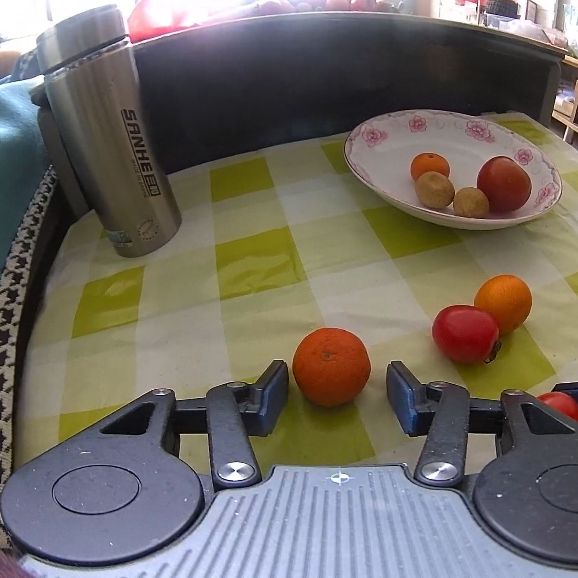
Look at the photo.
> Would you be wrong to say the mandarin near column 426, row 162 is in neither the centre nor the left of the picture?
No
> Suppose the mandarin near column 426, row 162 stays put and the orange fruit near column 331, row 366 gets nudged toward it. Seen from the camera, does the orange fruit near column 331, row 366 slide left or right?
Right
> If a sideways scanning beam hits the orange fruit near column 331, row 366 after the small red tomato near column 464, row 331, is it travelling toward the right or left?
Left
